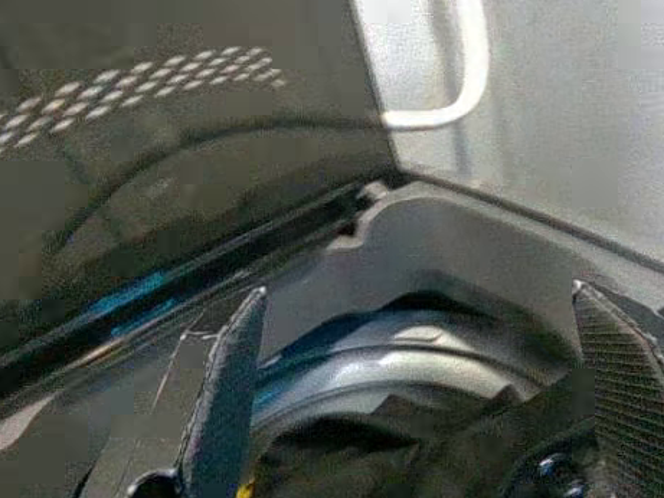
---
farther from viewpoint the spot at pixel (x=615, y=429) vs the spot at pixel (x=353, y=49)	The spot at pixel (x=353, y=49).
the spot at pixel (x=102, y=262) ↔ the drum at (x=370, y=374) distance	23.4 cm.
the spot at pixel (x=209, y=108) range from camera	39.3 cm.
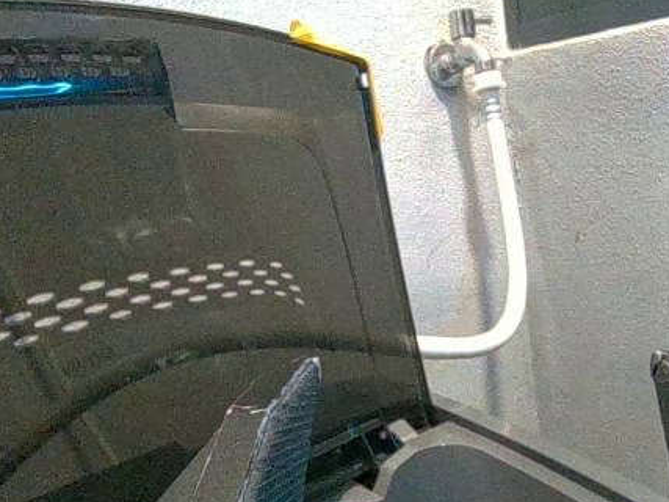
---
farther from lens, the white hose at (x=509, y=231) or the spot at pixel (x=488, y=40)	The spot at pixel (x=488, y=40).
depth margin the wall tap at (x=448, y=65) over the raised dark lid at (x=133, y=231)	31.4 cm.
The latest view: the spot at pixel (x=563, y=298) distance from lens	74.0 cm.
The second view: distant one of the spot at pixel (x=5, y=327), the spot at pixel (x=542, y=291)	The spot at pixel (x=542, y=291).
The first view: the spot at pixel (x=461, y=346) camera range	48.8 cm.
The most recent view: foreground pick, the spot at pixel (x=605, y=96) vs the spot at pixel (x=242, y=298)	The spot at pixel (x=242, y=298).
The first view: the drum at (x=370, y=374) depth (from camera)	49.4 cm.
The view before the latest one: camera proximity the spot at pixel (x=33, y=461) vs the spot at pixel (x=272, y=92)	The spot at pixel (x=33, y=461).
